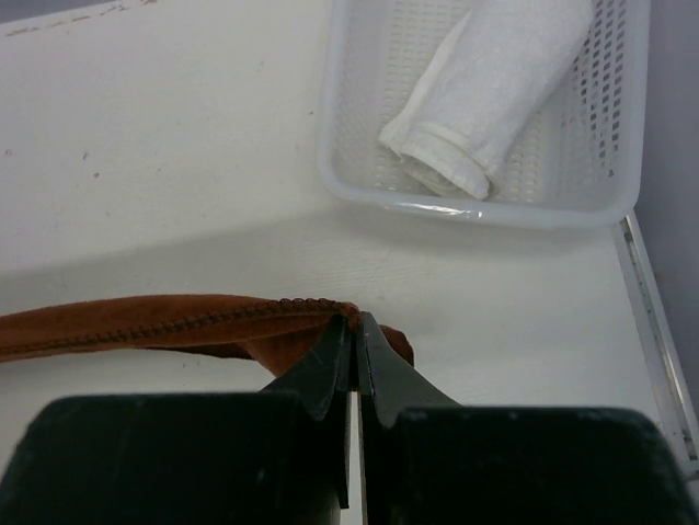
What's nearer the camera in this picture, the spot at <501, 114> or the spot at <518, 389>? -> spot at <501, 114>
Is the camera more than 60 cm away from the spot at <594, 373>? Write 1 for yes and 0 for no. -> 0
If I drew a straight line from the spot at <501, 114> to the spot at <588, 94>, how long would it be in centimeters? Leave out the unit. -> 11.4
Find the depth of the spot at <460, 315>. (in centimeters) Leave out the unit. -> 43.6
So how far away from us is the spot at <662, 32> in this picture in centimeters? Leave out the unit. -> 39.3
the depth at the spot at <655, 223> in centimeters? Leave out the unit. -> 44.1
